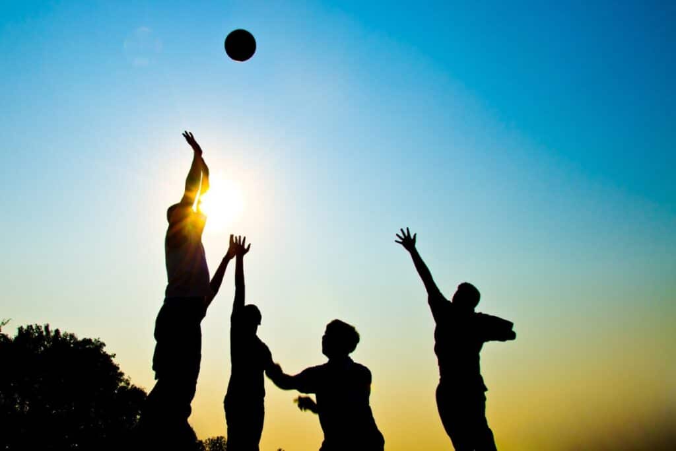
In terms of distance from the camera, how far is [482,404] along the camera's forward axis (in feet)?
14.1

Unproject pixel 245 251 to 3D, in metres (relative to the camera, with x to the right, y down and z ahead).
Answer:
(-1.27, 0.35, 5.65)

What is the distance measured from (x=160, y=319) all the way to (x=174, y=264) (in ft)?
1.96

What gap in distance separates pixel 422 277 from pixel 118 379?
40.2 metres

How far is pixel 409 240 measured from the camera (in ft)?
17.0

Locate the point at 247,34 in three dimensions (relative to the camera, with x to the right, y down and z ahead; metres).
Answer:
(-1.75, -3.67, 7.90)

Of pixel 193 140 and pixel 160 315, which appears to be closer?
pixel 160 315

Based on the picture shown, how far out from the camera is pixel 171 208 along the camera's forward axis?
4680mm

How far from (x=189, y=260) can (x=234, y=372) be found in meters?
1.33

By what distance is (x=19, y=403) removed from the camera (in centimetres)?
3003

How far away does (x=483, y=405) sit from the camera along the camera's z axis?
14.1ft

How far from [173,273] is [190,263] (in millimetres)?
201

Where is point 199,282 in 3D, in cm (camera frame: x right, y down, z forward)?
(-150, 61, 443)

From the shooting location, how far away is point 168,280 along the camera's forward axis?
14.5ft

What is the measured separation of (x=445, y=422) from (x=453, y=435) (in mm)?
147

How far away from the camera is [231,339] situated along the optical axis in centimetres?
463

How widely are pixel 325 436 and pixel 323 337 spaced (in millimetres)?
874

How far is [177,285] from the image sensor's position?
14.2 feet

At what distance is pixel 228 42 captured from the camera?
7.89 meters
